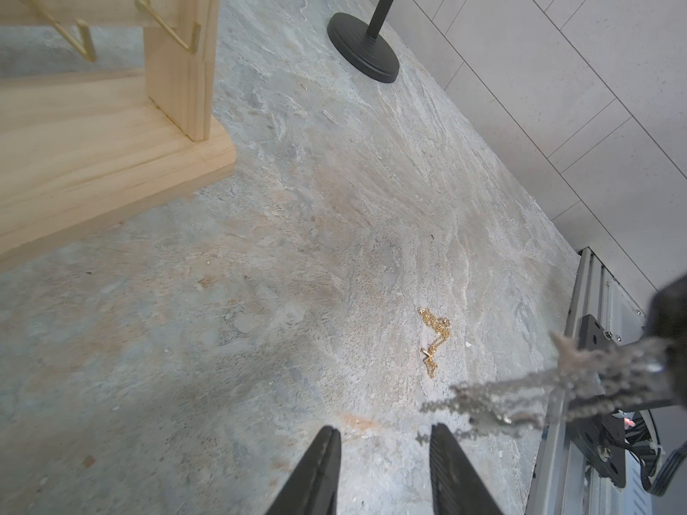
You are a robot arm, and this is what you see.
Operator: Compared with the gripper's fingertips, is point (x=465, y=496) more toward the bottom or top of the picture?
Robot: bottom
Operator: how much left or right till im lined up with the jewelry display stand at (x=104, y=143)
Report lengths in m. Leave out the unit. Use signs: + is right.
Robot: -0.16
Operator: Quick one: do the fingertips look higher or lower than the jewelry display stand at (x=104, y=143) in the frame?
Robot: lower
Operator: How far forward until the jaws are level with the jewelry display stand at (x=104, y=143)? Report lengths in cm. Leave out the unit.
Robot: 11
